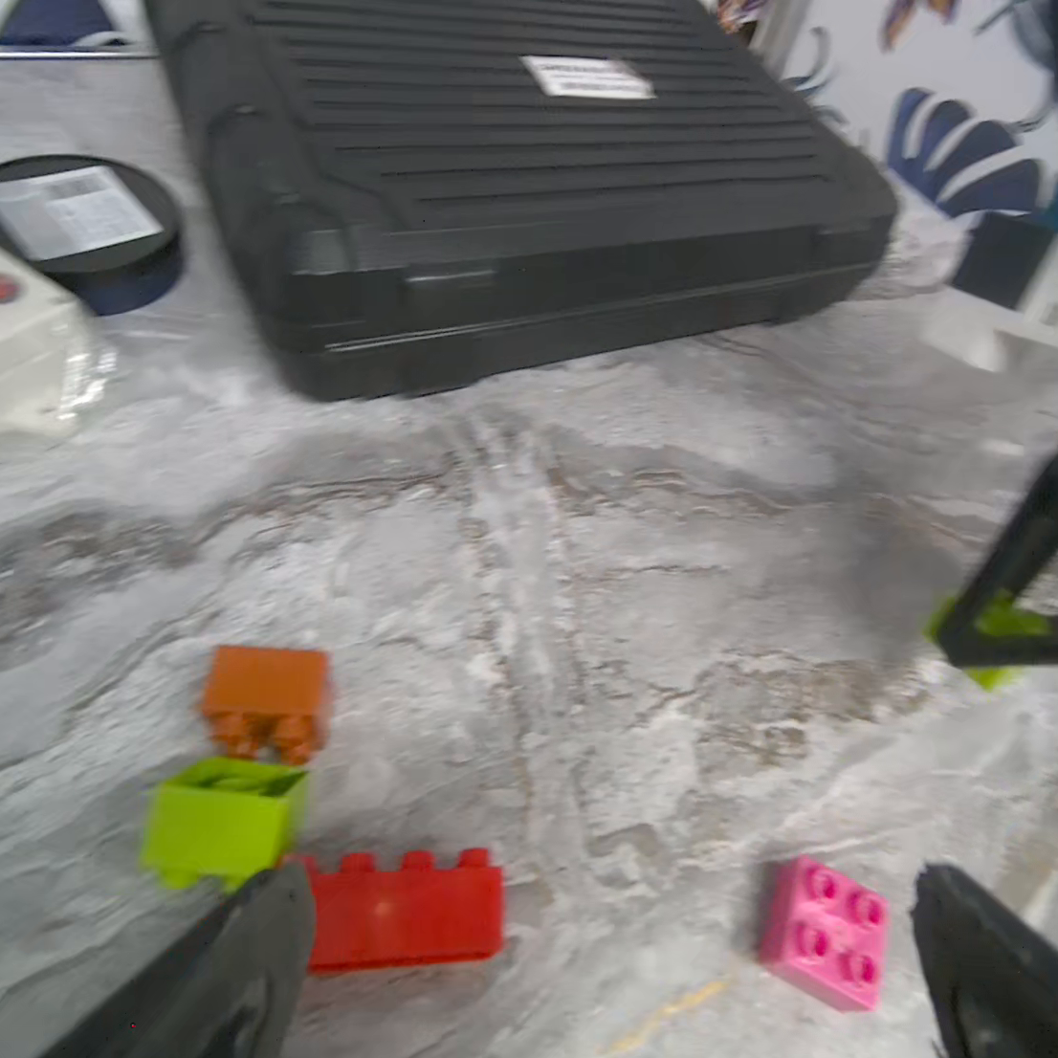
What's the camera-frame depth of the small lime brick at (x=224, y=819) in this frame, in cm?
Roughly 16.8 centimetres.
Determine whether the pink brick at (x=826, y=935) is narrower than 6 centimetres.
Yes.
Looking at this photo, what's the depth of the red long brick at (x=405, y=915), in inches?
6.6 inches.
